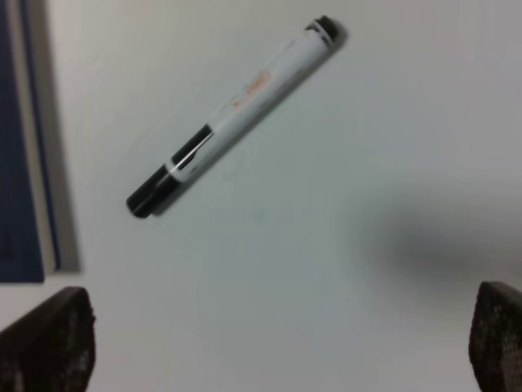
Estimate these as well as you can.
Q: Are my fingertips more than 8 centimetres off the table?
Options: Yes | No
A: Yes
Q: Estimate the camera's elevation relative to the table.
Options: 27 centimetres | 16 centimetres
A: 27 centimetres
